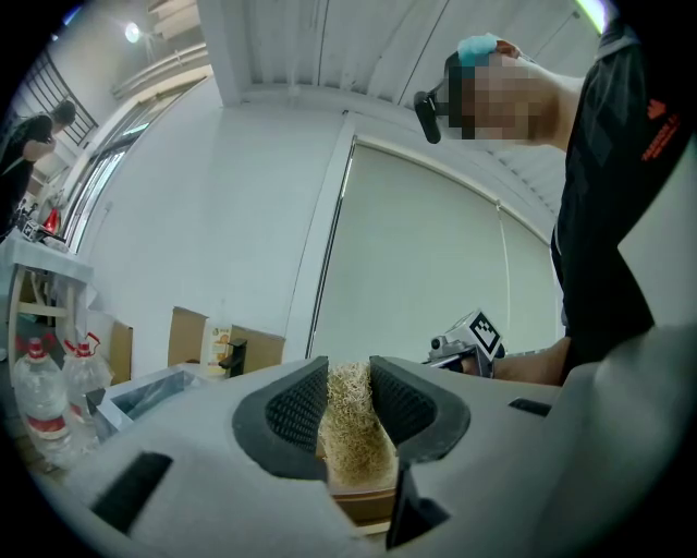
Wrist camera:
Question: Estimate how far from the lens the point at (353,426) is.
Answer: 9.5cm or so.

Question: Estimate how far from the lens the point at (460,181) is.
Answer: 146.2cm or so.

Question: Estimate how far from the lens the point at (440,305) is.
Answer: 110.5cm or so.

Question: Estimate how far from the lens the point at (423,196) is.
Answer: 132.4cm or so.

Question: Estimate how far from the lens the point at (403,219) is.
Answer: 121.2cm or so.

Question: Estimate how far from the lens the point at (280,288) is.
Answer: 72.8cm or so.

